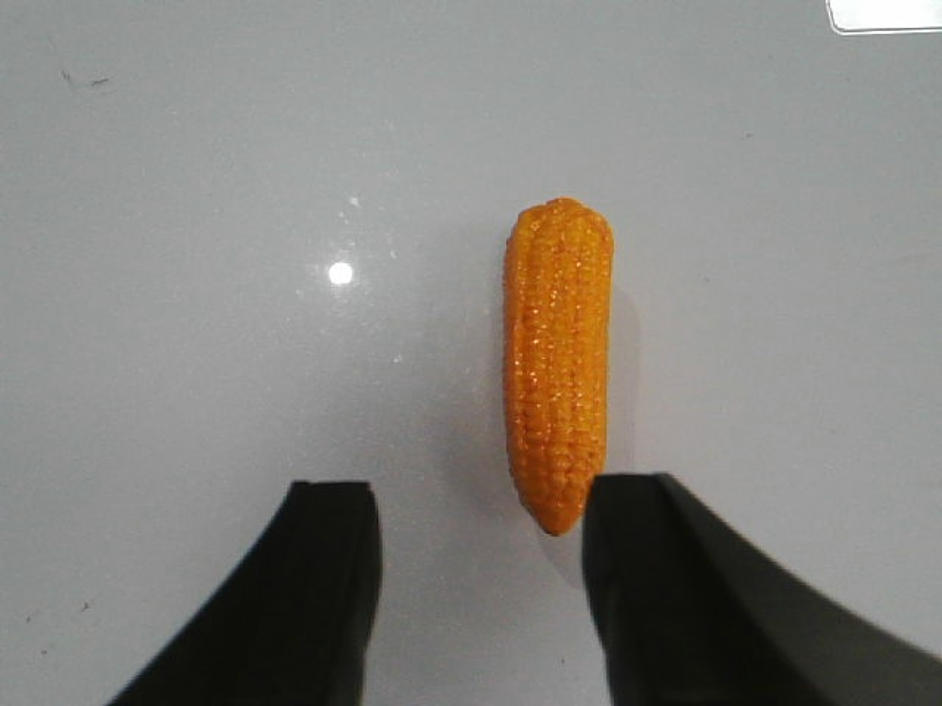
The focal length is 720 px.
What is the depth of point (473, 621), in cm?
27.6
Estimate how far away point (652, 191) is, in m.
0.348
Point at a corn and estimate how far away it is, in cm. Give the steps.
Pixel: (557, 264)
Edges: (548, 533), (561, 199)
Apparent span = √((561 - 548)² + (533 - 199)²) = 334 px
Actual span ≈ 13.3 cm
Distance = focal length × actual span / apparent span = 720 × 13.3 / 334 = 28.7 cm
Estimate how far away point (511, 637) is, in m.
0.272
